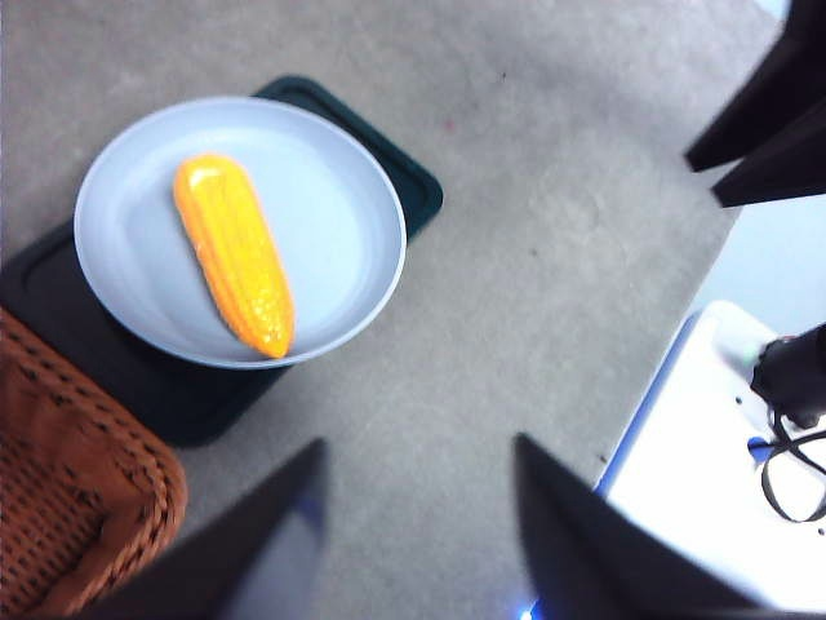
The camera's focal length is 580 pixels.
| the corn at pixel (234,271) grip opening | 47 mm. |
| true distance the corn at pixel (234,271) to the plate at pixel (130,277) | 66 mm. |
